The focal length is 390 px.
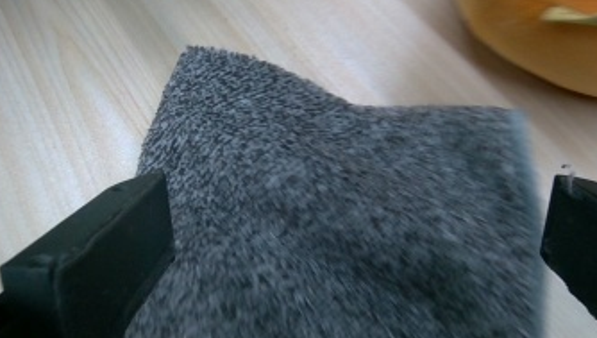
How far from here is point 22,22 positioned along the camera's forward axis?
186 millimetres

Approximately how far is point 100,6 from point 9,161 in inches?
3.26

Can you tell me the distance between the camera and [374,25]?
0.18 meters

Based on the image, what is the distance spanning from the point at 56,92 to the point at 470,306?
0.18m

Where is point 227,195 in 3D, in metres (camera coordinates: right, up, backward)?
(-0.026, -0.010, -0.146)

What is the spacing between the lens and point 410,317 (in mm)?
122

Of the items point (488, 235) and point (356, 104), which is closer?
point (488, 235)

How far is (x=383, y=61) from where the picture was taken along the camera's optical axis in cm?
17.4

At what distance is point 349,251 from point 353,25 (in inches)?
4.28

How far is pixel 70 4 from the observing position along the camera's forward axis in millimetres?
190

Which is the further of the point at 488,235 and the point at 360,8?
the point at 360,8

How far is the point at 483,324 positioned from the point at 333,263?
51 mm

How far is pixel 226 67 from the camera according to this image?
6.83 inches

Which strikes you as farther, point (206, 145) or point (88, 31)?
point (88, 31)

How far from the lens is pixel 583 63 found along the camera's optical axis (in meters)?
0.13

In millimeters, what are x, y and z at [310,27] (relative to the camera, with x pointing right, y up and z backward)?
(6, 67, -182)

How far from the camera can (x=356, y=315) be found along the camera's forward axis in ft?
0.40

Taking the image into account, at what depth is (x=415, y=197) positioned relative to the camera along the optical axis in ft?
0.46

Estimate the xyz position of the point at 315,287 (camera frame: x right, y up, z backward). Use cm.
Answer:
(0.6, -3.9, -12.8)

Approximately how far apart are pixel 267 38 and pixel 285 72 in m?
0.02

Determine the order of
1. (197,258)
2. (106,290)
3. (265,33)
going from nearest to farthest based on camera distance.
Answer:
(106,290), (197,258), (265,33)

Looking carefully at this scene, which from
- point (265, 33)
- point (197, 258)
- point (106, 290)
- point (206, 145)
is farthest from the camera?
point (265, 33)

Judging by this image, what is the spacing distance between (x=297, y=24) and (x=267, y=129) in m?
0.06
